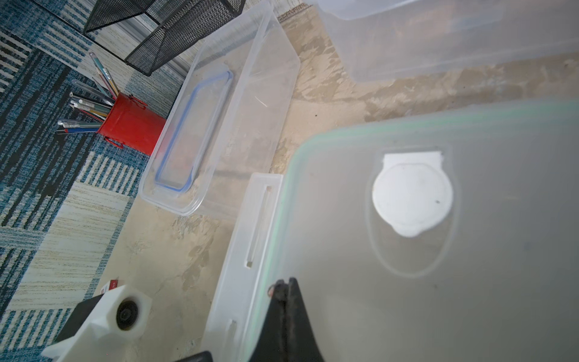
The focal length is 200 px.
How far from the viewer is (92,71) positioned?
49.5cm

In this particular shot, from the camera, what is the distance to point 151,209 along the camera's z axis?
16.73 inches

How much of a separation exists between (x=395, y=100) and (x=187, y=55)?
614 mm

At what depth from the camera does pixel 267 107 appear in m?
0.247

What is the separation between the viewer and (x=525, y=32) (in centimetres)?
13.1

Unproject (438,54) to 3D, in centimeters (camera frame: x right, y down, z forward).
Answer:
(12.2, -9.3, 16.3)

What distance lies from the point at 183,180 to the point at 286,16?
35.6cm

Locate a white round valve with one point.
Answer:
(412, 197)

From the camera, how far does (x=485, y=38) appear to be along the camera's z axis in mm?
141

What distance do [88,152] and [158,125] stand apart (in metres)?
0.191

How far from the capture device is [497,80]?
15.4 centimetres

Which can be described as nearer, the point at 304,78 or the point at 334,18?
the point at 334,18

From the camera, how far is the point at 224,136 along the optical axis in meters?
0.199

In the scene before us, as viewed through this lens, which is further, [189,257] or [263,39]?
[189,257]

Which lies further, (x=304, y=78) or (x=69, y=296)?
(x=69, y=296)

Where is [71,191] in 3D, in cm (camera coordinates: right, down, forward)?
(-50.3, 2.7, 47.6)

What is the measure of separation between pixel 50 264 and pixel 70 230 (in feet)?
0.244

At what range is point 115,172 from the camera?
536 mm
